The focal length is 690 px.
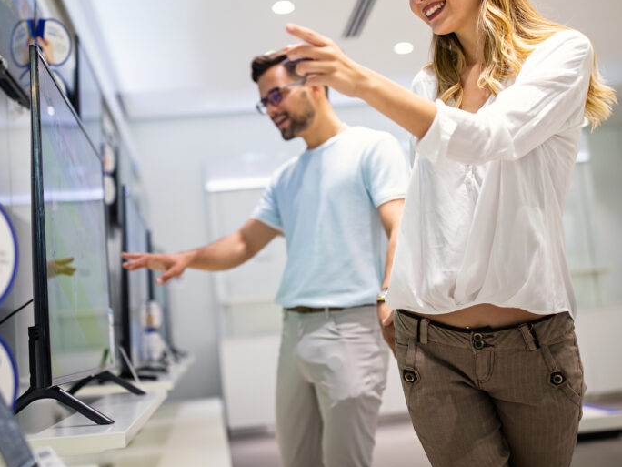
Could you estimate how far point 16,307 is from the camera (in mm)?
1798

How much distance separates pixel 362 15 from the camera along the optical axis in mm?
4862

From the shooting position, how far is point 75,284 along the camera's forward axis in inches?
60.8

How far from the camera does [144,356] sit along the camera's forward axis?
3.22m

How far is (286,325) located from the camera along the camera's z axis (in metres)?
2.07

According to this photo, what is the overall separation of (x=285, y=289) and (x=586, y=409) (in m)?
3.20

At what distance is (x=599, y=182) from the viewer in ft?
28.6

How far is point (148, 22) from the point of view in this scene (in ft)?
15.4

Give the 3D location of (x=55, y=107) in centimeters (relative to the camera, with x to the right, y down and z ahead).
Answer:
(-56, -28, 148)

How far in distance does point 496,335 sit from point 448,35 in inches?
23.6

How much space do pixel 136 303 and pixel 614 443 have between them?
9.43 feet

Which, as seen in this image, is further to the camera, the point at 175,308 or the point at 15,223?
the point at 175,308

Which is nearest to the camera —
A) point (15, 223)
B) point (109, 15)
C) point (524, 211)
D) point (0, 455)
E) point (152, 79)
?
point (0, 455)

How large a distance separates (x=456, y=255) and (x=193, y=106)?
5937 millimetres

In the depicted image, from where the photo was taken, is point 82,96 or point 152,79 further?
point 152,79

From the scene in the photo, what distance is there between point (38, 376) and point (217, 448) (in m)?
1.30

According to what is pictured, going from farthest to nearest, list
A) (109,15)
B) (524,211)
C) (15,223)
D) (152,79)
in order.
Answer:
(152,79) → (109,15) → (15,223) → (524,211)

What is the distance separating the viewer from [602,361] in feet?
20.2

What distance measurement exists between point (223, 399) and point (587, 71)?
5777mm

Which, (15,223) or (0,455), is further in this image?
(15,223)

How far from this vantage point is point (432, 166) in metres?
1.23

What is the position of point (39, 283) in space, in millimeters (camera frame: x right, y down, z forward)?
(-474, 88, 1181)

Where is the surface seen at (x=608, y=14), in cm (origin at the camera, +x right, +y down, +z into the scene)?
(218, -161, 519)
